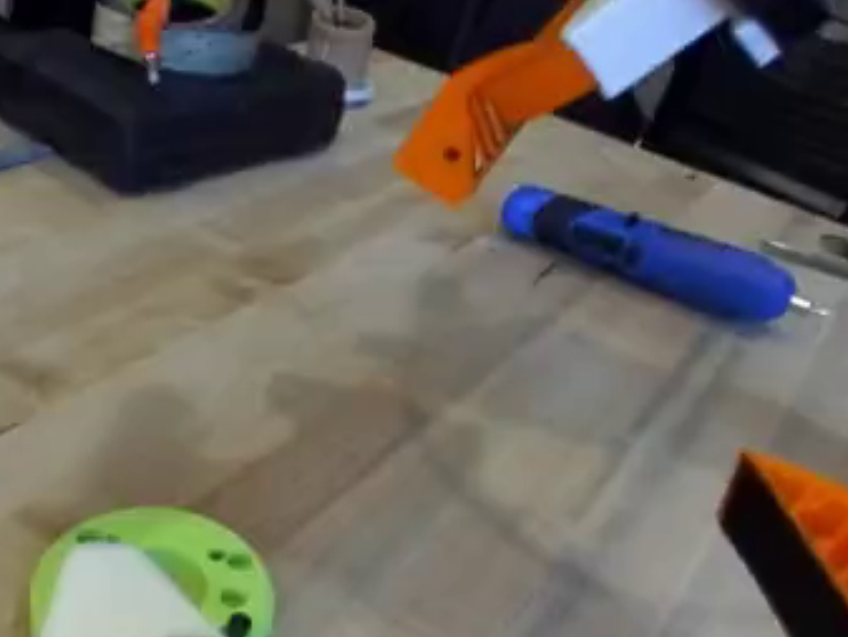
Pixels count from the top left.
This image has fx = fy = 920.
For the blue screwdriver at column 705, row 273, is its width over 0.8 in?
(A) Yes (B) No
A
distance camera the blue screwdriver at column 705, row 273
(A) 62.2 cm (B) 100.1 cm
A
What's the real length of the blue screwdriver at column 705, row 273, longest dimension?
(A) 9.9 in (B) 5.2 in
A
